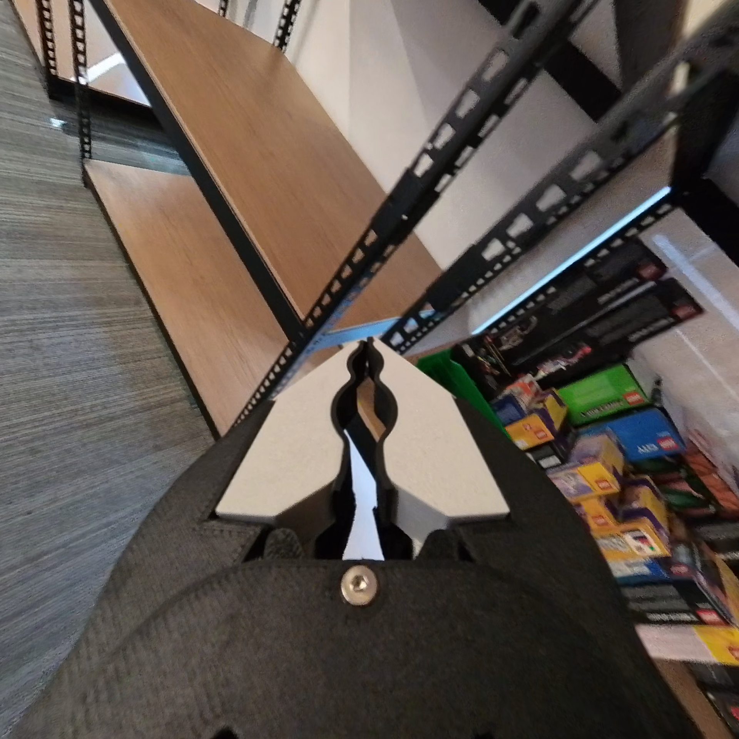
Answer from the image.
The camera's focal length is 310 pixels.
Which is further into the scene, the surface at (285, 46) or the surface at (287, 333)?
surface at (285, 46)
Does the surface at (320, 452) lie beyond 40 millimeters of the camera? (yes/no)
Yes
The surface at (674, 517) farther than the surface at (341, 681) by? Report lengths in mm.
482
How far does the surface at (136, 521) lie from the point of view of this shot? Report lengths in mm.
778
